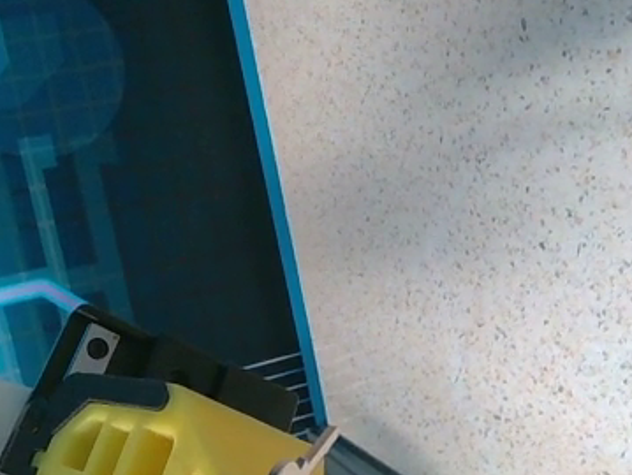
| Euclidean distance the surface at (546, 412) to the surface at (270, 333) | 449 millimetres |
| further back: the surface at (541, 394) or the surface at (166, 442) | the surface at (541, 394) |
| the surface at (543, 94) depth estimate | 330 millimetres |
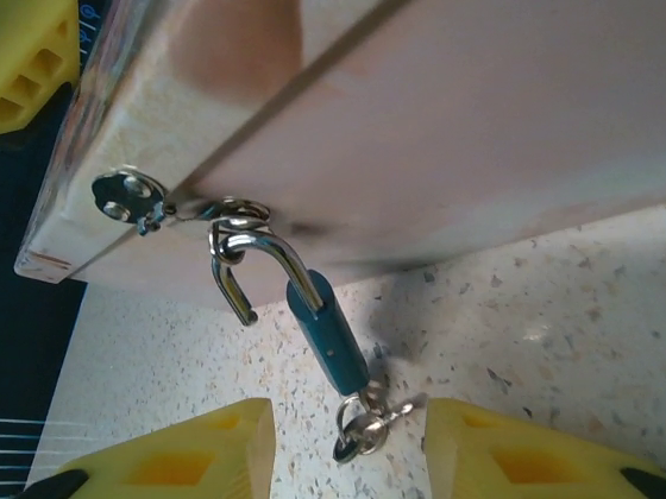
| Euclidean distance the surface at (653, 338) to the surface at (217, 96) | 83 millimetres |
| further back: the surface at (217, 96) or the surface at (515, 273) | the surface at (515, 273) |
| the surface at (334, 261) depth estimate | 130 millimetres |
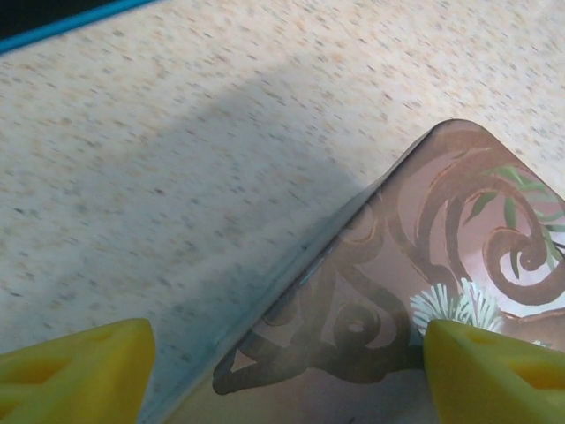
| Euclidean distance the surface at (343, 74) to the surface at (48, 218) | 178 millimetres |
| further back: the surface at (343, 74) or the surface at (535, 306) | the surface at (343, 74) |
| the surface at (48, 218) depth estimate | 165 millimetres |
